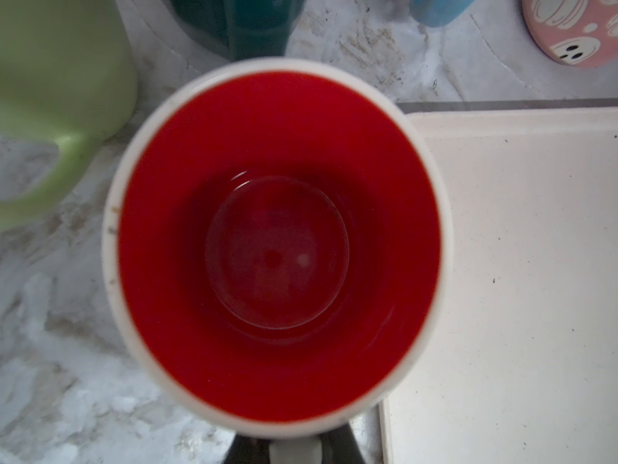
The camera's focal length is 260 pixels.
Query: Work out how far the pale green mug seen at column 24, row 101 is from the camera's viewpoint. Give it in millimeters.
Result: That's 77 millimeters.
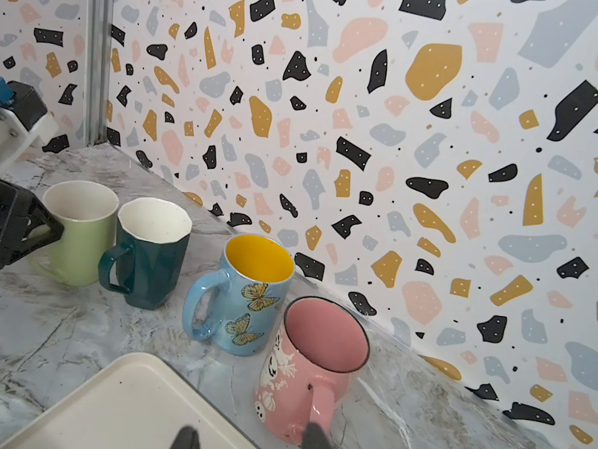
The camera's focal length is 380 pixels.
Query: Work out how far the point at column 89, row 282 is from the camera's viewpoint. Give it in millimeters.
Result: That's 453 millimeters.
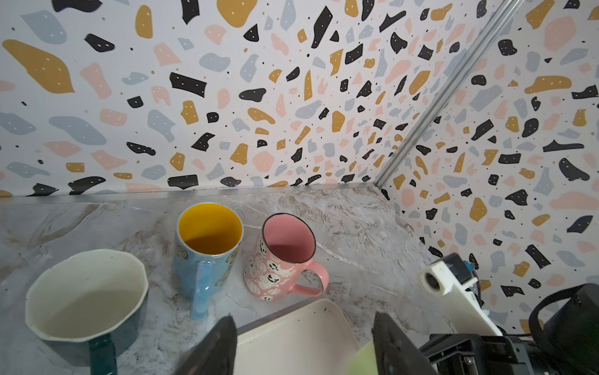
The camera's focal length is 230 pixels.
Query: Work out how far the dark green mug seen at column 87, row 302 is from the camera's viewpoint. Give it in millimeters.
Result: That's 253 millimeters.
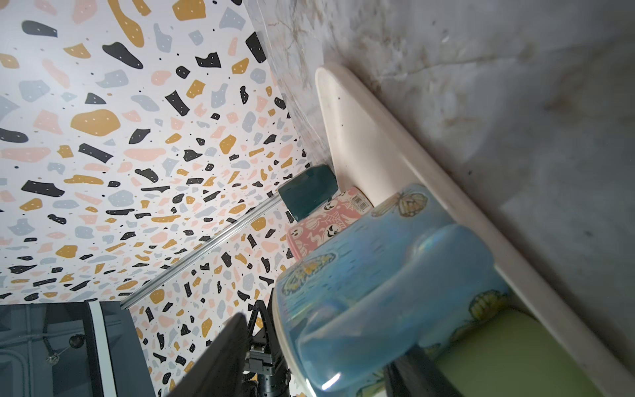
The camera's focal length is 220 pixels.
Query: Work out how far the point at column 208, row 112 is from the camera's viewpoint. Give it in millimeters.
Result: That's 502 millimeters.
